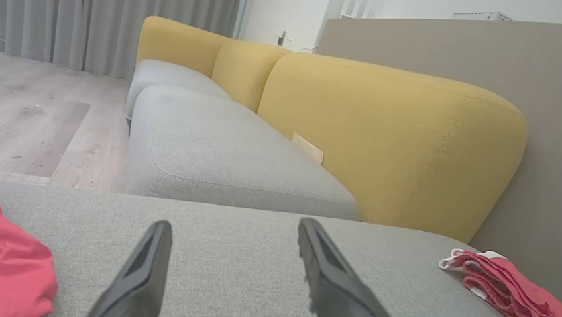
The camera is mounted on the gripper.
How far away from the viewer does the spot at pixel (58,69) sit? In feet, please.

9.8

depth check: the spot at pixel (217,145) beyond the spot at pixel (57,52)? Return a boolean.

False

Please tell me the depth of the spot at pixel (151,7) as seen from the camera. In feet, please.

11.1

